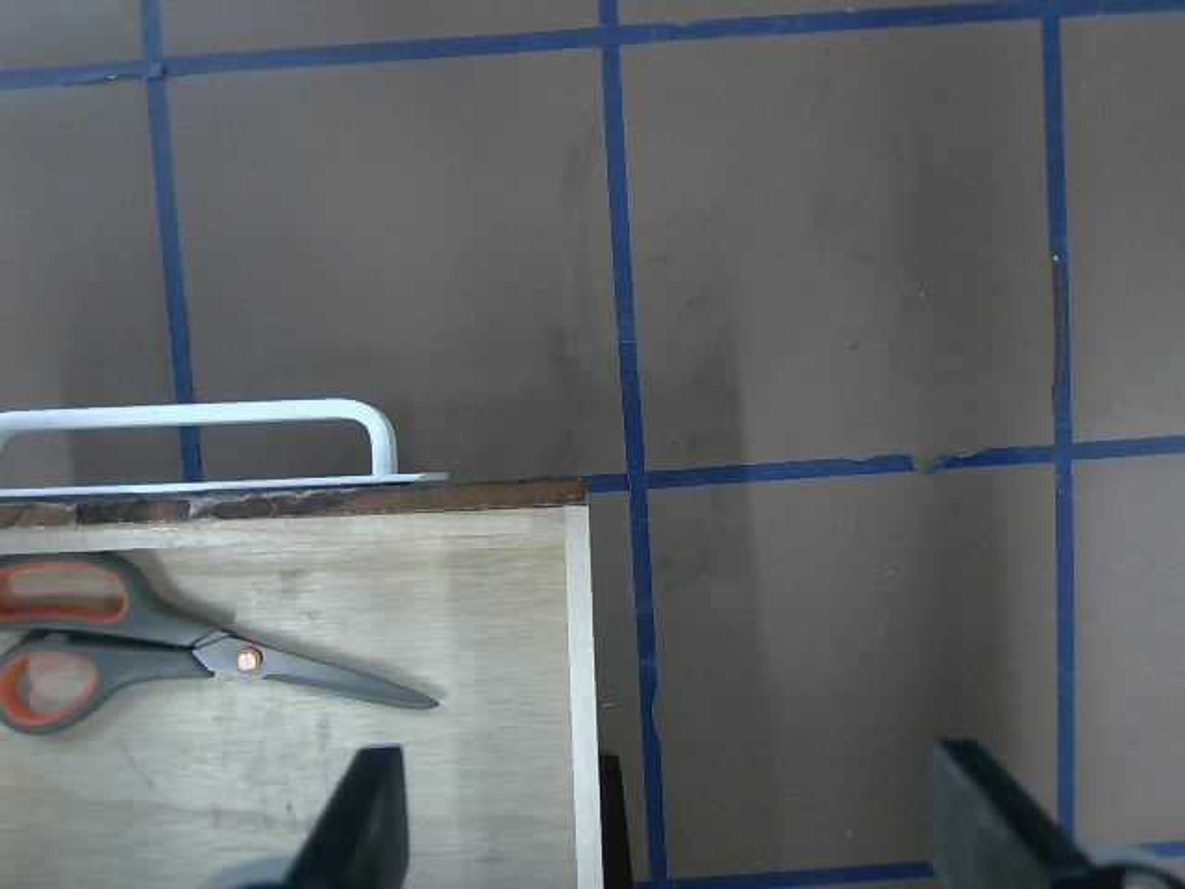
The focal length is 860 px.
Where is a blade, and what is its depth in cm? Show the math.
Position in the image: (224, 652)
Edge pixels: (196, 648), (431, 707)
Apparent span = √((431 - 196)² + (707 - 648)²) = 242 px
True span ≈ 10.2 cm
Distance from the camera = focal length × true span / apparent span = 860 × 10.2 / 242 = 36.2 cm
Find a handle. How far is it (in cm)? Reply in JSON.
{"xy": [56, 676], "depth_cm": 36.1}
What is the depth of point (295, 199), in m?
0.462
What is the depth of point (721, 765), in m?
0.493
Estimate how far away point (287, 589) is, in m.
0.367
